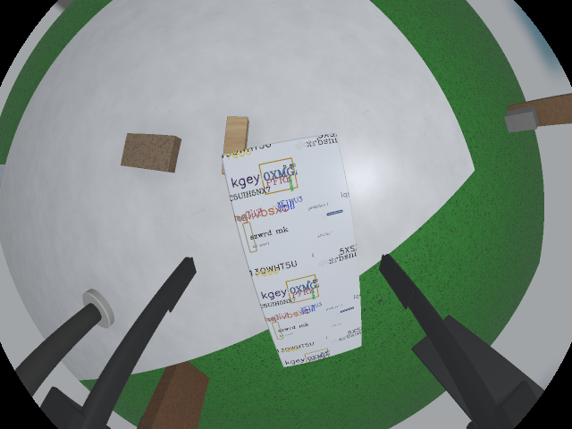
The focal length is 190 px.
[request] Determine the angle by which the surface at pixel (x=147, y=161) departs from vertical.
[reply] 90 degrees.
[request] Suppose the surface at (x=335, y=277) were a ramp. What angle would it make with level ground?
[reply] 0 degrees.
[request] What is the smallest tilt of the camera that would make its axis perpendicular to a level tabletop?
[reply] 9 degrees.
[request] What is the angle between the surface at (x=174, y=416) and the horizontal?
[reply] 90 degrees.
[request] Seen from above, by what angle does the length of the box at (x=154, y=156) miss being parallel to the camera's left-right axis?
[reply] 11 degrees.
